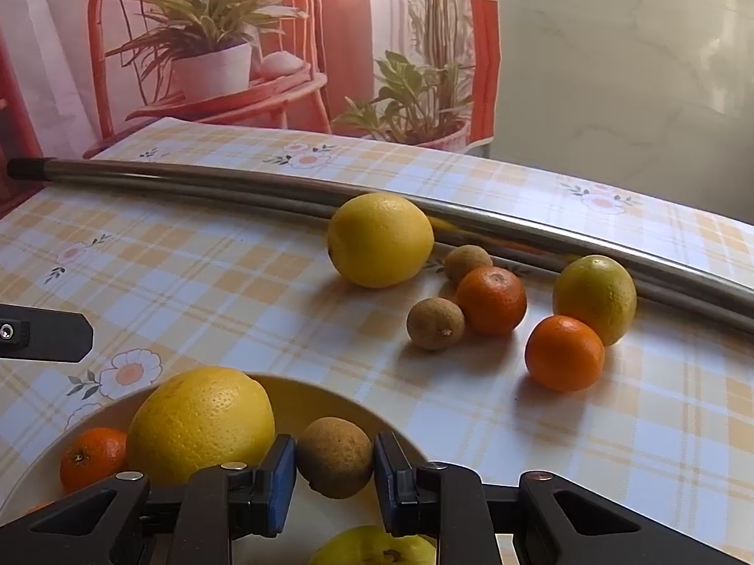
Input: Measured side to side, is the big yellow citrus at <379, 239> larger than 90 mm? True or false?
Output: False
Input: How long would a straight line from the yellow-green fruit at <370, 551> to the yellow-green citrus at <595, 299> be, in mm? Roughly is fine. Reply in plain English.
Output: distance from the yellow-green fruit at <370, 551> to the yellow-green citrus at <595, 299> is roughly 163 mm
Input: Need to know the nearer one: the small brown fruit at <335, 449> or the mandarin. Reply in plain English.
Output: Between the small brown fruit at <335, 449> and the mandarin, the lens is nearest to the small brown fruit.
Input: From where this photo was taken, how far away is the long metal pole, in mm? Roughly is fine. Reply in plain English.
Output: The range from the camera to the long metal pole is 360 mm.
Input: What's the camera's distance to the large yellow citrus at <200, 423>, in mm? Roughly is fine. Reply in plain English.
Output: The estimated depth of the large yellow citrus at <200, 423> from the camera is 158 mm.
